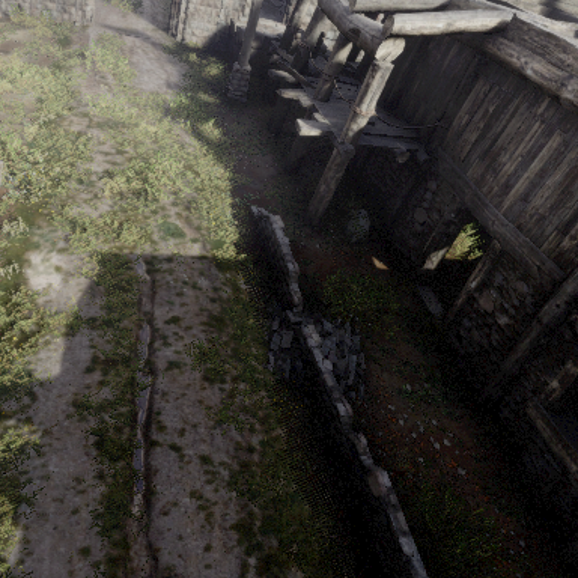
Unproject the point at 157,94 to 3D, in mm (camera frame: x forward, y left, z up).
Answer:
(14505, 4248, 6283)

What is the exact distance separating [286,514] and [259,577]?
0.89 metres

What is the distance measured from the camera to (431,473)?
8.34 m

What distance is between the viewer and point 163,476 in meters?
6.75

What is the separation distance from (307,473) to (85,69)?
44.6ft

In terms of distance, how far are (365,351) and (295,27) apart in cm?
1104

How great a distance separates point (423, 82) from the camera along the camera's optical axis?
11.7m

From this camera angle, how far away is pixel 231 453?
285 inches

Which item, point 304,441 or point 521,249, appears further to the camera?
point 521,249

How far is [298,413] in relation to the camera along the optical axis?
8091mm

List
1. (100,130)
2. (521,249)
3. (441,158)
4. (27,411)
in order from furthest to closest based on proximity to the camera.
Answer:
(100,130)
(441,158)
(521,249)
(27,411)

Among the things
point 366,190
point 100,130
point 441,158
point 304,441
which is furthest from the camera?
point 366,190

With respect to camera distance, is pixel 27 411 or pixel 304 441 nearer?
pixel 27 411

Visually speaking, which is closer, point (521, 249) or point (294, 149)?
point (521, 249)

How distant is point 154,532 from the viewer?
6256 mm

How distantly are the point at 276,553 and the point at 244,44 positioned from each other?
14.0m

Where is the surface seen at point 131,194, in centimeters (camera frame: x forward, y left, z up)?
(1075, 370, 222)

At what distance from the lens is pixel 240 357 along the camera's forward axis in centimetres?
854

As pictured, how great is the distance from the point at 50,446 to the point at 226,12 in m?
17.7

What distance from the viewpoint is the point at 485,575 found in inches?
280

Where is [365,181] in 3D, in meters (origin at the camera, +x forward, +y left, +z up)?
(13.95, -2.13, 3.17)

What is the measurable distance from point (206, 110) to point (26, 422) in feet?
36.7

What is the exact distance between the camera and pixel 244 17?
18.4 metres
